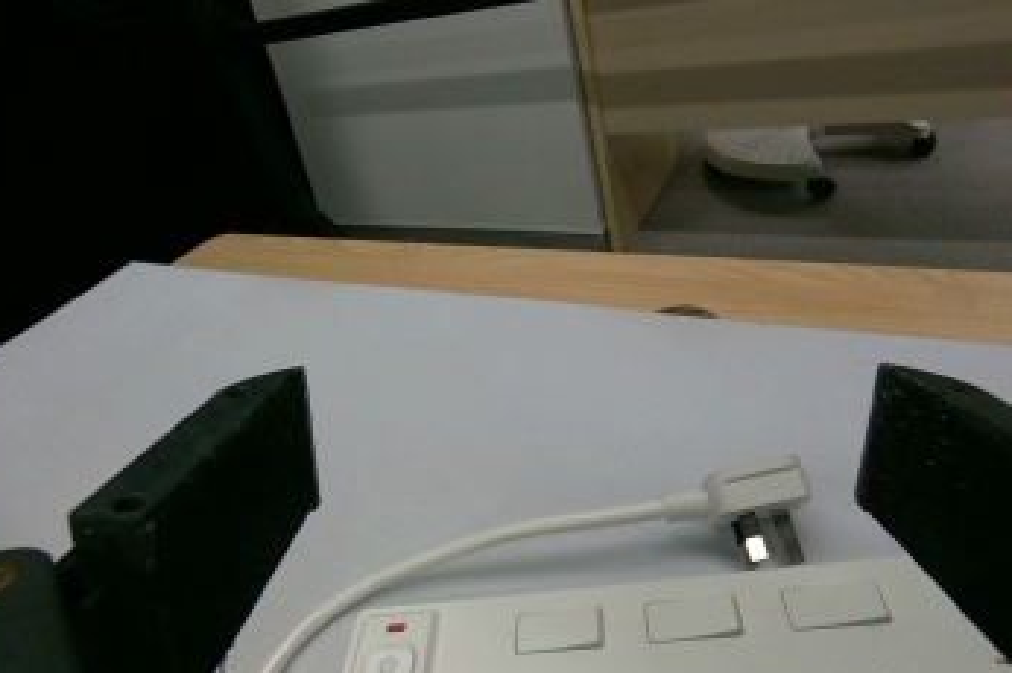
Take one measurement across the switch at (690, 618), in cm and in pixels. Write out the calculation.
Actual size: about 2.9 cm
Edges: (647, 622), (737, 614)
Apparent size = sqrt((737 - 647)^2 + (622 - 614)^2) = 90 px
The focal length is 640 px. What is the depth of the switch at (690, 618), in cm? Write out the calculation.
Depth = focal length * actual size / apparent size = 640 * 2.9 / 90 = 20.6 cm
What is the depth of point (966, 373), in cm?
29.2
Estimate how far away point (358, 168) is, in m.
1.680
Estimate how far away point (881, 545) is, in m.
0.236
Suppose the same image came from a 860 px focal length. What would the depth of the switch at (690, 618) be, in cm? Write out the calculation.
Depth = focal length * actual size / apparent size = 860 * 2.9 / 90 = 27.7 cm
